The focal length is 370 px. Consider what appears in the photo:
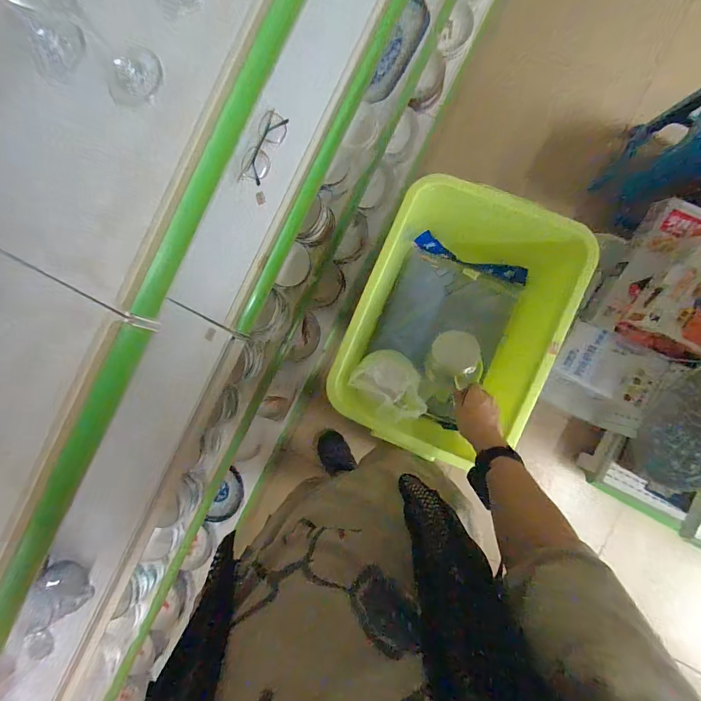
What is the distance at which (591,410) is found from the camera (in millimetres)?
1226

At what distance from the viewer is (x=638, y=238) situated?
0.992 meters

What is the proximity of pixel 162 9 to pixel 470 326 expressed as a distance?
2.584ft

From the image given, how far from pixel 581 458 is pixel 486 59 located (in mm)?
1536

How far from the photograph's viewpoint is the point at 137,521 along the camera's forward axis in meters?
0.729

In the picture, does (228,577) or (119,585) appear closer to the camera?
(228,577)

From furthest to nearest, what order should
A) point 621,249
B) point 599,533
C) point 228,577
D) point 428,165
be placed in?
1. point 428,165
2. point 599,533
3. point 621,249
4. point 228,577

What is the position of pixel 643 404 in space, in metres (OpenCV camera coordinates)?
(0.851, 0.156, 1.075)

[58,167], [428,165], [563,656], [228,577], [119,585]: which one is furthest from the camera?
[428,165]

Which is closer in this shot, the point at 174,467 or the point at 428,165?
the point at 174,467

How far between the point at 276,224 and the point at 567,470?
1.317 metres

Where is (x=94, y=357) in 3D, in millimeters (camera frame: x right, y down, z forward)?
(-283, 8, 411)

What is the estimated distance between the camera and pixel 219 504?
1315 millimetres

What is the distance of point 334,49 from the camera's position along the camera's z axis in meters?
0.661

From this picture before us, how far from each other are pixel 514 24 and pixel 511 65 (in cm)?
12.1

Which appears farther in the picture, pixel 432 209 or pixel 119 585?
pixel 432 209

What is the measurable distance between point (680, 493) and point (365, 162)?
1.138 meters

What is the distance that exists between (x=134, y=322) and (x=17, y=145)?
1.349ft

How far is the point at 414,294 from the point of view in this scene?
3.034 ft

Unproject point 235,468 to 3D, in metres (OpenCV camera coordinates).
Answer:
(-0.393, 0.403, 1.267)

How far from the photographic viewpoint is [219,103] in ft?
1.309

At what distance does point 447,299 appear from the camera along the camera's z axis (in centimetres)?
92.3

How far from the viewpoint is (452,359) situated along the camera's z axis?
731mm
